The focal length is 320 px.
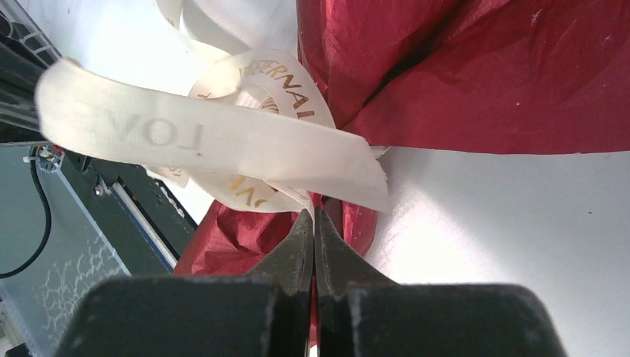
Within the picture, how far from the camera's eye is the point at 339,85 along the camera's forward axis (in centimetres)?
12.8

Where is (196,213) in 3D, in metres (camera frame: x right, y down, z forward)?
(-0.108, 0.031, 0.285)

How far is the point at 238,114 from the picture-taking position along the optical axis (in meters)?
0.095

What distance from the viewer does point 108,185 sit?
1.127 feet

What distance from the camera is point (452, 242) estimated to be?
0.593 ft

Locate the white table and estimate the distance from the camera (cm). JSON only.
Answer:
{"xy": [505, 223], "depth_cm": 16.6}

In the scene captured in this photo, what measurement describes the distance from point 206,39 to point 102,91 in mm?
182

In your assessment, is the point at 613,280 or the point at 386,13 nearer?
the point at 386,13

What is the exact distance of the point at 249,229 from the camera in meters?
0.173

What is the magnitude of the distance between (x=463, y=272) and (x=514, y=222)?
39 mm

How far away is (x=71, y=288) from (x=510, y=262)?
0.511m

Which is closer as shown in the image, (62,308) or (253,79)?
(253,79)

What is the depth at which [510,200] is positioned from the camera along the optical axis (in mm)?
163

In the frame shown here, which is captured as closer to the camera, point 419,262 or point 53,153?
point 419,262

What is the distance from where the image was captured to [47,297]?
1.533 ft

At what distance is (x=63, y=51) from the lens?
349 millimetres

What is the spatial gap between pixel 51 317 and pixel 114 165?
0.315m

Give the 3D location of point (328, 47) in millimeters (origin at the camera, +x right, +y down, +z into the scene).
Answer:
(4, -49, 120)
